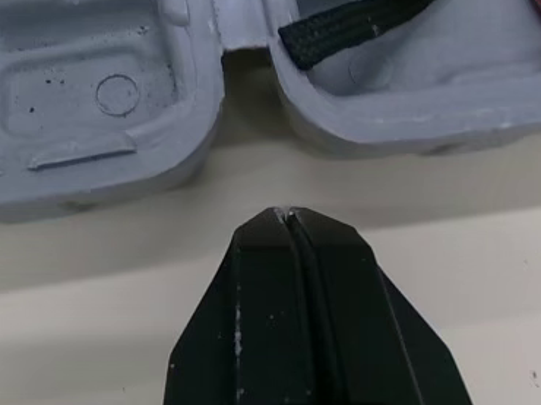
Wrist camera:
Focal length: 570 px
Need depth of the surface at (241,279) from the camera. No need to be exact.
7 centimetres.

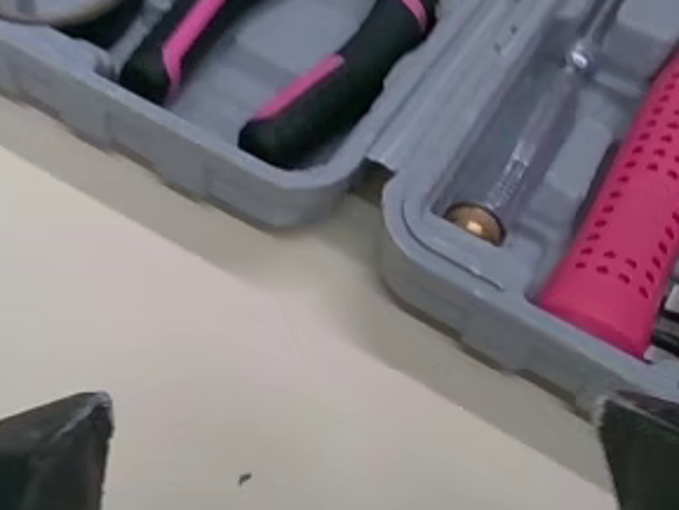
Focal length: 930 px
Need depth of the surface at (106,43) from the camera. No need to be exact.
21 centimetres.

